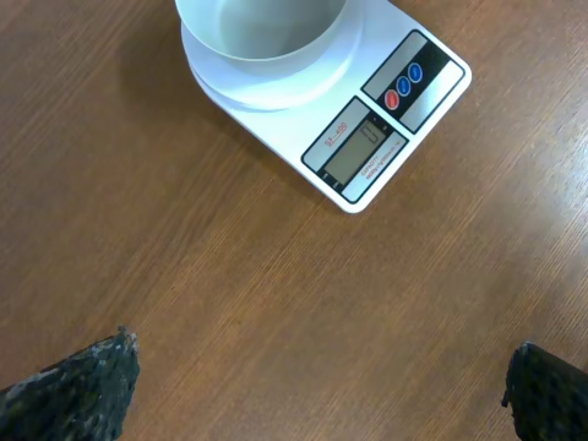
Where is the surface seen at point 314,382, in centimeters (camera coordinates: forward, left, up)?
(30.2, -1.6, -12.4)

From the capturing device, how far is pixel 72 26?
38.4 cm

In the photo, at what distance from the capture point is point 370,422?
0.956ft

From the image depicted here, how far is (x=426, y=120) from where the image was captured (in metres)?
0.304

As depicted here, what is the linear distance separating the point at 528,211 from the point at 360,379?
0.606ft

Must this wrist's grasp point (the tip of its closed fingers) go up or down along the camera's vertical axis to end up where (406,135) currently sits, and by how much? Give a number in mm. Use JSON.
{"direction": "up", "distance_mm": 100}

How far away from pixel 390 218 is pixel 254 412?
0.598 feet

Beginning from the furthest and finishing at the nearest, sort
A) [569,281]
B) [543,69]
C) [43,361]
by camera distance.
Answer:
[43,361] > [543,69] > [569,281]

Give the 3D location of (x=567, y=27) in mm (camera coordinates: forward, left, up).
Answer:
(313, -231, 163)

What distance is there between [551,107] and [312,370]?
28.5 centimetres

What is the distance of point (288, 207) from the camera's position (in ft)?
1.068

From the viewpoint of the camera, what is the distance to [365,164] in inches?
11.98

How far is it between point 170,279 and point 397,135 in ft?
0.704

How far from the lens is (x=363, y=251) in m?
0.311

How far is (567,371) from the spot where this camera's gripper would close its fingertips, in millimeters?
51

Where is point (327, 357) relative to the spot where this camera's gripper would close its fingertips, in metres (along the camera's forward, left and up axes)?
(0.208, -0.019, -0.071)

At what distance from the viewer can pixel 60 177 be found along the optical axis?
1.183ft

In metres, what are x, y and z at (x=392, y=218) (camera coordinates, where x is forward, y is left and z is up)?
(0.312, -0.079, 0.001)

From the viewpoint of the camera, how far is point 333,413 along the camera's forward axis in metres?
0.296

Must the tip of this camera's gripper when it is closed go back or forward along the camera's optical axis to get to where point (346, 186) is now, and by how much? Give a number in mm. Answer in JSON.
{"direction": "forward", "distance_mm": 209}

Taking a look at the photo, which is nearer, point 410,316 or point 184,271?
point 410,316

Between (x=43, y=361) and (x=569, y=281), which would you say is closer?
(x=569, y=281)

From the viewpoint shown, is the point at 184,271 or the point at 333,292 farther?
the point at 184,271

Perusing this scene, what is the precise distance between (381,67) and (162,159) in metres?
0.197

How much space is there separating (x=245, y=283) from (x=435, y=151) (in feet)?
0.611

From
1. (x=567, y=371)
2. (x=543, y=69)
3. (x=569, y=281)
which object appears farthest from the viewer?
(x=543, y=69)

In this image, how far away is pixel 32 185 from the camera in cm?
36.3
